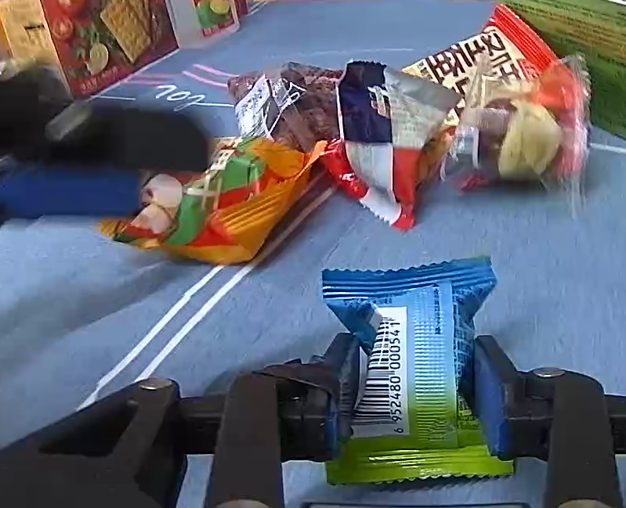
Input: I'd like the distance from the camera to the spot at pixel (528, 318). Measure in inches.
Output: Roughly 7.0 in.
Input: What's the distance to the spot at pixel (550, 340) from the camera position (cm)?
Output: The spot at pixel (550, 340) sits about 16.9 cm away.
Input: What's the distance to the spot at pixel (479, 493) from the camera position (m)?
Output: Somewhere near 0.125 m.
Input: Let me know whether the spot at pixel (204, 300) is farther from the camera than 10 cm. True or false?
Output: True
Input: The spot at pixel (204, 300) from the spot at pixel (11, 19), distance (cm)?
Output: I'd say 41.6 cm.
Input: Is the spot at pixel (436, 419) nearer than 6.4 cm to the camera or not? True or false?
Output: False
